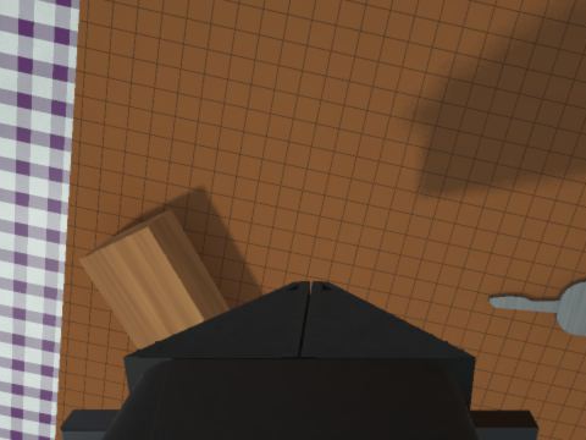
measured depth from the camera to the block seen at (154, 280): 0.195 m
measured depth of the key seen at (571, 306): 0.202 m
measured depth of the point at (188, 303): 0.196 m
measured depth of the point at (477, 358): 0.218 m
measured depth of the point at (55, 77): 0.202 m
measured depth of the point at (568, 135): 0.185 m
